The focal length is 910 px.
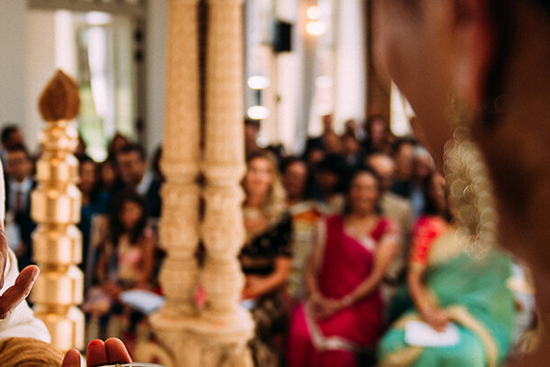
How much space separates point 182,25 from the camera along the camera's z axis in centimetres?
418

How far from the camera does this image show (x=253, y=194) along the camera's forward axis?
5.67 meters

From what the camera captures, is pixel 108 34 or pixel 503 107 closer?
pixel 503 107

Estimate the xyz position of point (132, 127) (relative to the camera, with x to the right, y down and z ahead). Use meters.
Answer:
(-1.91, -0.75, 12.10)

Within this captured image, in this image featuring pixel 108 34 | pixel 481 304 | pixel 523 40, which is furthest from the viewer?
pixel 108 34

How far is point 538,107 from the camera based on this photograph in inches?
24.6

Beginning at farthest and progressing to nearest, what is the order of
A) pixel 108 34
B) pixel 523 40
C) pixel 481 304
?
pixel 108 34 > pixel 481 304 > pixel 523 40

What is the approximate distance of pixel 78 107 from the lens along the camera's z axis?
261 cm

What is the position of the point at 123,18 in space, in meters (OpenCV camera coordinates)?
(-1.99, -2.16, 11.91)

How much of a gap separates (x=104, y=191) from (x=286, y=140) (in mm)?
7156

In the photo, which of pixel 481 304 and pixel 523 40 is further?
pixel 481 304

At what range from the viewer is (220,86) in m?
4.22

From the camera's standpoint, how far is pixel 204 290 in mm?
4230

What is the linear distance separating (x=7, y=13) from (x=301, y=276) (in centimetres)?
588

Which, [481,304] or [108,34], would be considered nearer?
[481,304]

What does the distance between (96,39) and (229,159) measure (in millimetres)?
8161

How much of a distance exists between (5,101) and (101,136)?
8.01 feet

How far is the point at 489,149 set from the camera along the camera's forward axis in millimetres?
673

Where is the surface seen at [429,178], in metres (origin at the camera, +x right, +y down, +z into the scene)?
(1.18, -0.03, 7.30)

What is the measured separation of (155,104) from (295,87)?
113 inches

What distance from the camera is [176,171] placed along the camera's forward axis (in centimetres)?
425

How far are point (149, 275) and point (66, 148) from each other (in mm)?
3219

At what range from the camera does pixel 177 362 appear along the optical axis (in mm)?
4159
